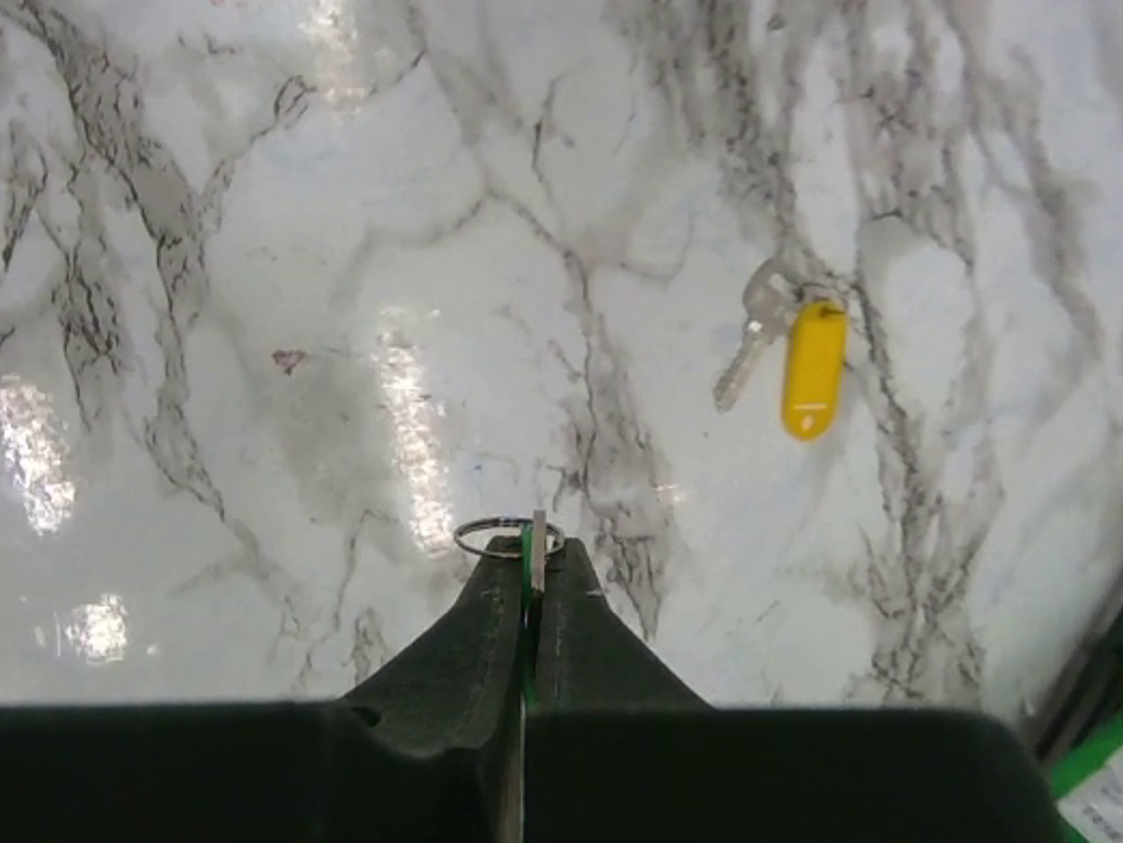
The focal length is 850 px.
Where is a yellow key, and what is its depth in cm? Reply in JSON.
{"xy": [820, 327], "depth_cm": 29.0}
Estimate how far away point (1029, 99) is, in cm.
30.9
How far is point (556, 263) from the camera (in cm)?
25.7
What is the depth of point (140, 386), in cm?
22.2
